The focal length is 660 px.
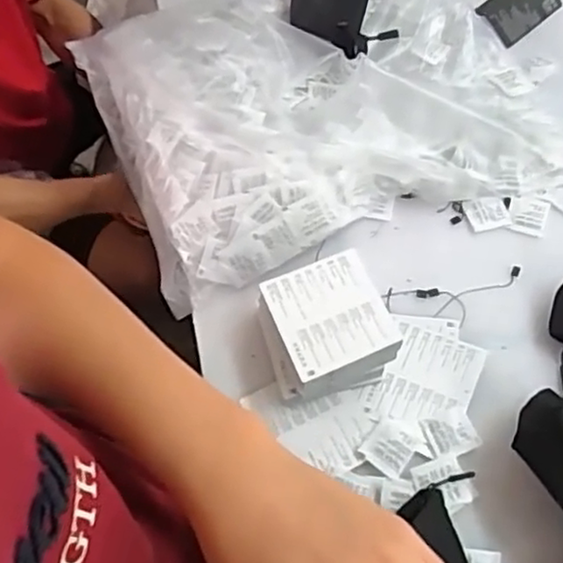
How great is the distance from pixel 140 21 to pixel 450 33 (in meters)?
0.359

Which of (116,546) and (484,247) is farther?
(484,247)

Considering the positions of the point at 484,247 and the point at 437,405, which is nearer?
the point at 437,405

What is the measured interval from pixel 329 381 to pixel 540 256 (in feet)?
0.849

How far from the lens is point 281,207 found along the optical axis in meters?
0.618

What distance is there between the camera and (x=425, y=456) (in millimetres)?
542

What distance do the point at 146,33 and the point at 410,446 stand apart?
0.531 metres

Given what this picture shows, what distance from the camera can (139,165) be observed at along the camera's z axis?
2.328ft

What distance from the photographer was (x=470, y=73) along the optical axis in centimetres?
73.3

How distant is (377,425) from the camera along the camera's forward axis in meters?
0.562

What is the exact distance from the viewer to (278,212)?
2.029ft

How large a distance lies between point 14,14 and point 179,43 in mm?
431

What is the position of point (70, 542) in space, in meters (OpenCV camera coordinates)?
(-0.070, 0.089, 0.243)

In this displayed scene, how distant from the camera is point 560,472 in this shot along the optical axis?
0.472 meters

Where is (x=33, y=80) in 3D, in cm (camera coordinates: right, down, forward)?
(-37.1, -31.0, 106.5)

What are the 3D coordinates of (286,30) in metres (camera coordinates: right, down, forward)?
(0.009, -0.280, 0.730)

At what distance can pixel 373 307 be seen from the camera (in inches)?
21.91

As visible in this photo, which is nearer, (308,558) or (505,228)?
(308,558)

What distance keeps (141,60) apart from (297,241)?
0.948 feet

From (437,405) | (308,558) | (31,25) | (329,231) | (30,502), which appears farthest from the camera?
(31,25)

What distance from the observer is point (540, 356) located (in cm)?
57.9

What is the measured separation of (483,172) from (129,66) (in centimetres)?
39.4

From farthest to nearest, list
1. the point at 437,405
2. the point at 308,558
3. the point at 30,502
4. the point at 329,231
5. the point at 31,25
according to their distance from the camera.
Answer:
the point at 31,25 > the point at 329,231 > the point at 437,405 > the point at 308,558 > the point at 30,502
